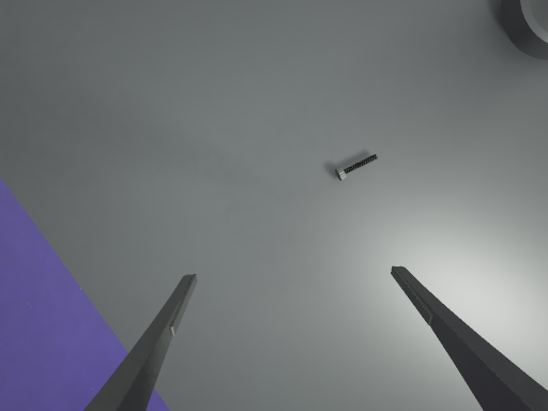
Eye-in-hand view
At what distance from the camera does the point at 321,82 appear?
about 22.0cm

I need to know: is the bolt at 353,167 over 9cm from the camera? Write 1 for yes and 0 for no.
1

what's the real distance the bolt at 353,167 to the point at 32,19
about 32.2cm

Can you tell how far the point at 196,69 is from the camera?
about 22.3cm

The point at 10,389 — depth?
about 95.7cm

